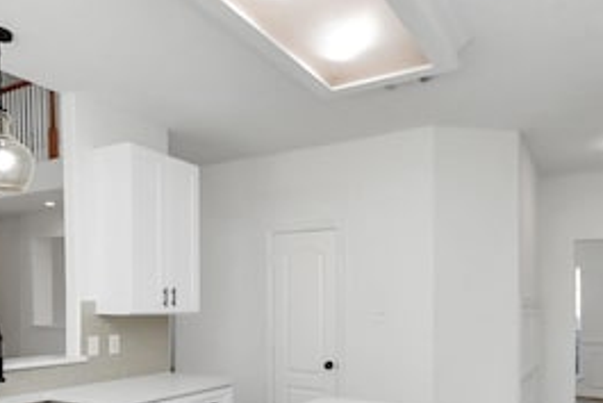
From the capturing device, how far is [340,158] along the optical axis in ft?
14.9

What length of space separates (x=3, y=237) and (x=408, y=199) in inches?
213

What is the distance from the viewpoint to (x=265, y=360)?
15.0 feet

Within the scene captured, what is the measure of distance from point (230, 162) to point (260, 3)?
10.0 feet

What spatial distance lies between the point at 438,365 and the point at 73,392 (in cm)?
250

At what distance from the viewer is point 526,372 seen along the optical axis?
452 centimetres

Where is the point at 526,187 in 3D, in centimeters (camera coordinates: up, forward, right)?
(6, 472, 180)

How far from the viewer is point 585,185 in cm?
566

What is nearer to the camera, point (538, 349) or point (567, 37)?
point (567, 37)

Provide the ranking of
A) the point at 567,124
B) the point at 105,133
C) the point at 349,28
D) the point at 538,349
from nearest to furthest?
the point at 349,28
the point at 105,133
the point at 567,124
the point at 538,349

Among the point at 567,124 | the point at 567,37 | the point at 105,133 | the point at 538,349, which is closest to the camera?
the point at 567,37

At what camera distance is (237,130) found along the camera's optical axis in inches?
165

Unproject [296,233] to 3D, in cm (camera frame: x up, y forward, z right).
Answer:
(-31, 465, -7)

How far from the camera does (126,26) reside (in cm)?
262

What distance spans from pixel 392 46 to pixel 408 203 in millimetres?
1957

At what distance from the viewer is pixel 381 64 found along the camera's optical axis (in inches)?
102

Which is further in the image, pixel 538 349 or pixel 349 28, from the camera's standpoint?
pixel 538 349

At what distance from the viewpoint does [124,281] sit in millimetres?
3242

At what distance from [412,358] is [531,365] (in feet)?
4.58

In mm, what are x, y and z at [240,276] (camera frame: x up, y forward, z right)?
(-708, 4863, -580)

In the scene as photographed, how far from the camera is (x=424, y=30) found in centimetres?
222

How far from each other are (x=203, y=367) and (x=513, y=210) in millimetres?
2950

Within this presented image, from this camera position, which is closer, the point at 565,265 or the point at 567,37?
the point at 567,37
